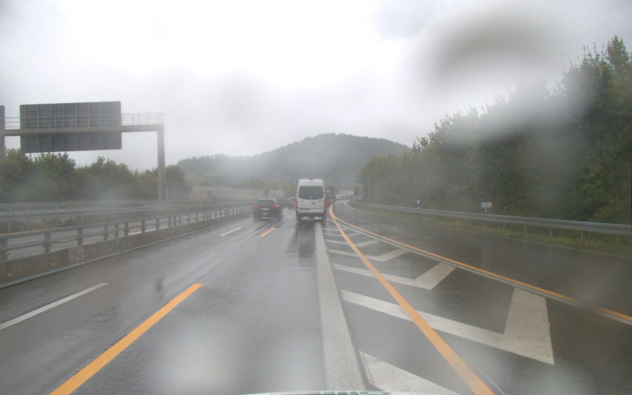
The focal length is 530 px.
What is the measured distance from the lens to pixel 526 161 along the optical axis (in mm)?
29120

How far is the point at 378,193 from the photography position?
76.9 metres

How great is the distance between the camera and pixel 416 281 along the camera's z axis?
32.3 ft

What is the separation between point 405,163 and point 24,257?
52.1 metres

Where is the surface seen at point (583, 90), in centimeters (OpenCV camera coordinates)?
(1159, -437, 2352)

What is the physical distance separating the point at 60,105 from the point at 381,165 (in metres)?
42.4

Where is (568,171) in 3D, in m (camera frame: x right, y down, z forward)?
(11.82, -1.03, 25.35)

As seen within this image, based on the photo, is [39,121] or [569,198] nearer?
[569,198]

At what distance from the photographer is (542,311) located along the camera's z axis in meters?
7.18

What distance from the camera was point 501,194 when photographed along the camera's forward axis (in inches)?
1268

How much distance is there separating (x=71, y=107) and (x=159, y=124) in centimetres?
884

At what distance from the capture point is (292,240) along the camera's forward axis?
3317 centimetres

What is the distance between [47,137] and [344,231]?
37.0m

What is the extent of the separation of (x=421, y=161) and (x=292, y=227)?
20330 millimetres

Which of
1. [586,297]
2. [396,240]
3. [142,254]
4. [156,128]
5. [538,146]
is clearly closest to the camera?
[586,297]

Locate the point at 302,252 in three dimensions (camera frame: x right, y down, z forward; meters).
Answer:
(-1.15, 3.49, 33.11)

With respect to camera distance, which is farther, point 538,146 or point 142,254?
point 538,146

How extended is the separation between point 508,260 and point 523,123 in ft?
24.8

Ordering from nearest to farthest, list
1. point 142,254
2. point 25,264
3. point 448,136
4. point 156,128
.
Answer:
point 25,264, point 142,254, point 448,136, point 156,128

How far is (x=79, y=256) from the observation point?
11716 mm

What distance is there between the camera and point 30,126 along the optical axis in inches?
1938

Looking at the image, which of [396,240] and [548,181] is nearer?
[396,240]

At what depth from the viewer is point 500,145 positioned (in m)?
31.7
